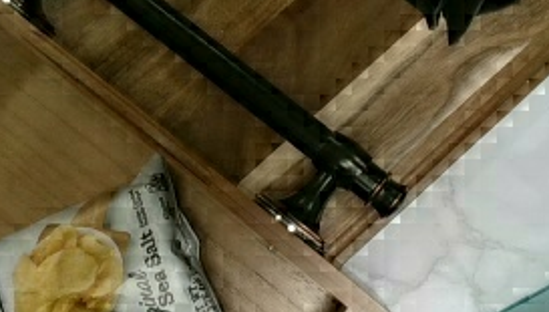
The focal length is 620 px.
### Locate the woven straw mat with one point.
I'd need a view that shows the woven straw mat, and this one doesn't.

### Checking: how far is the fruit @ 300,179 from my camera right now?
This photo doesn't show any fruit.

### Find a long black bar handle and give the pixel.
208,69

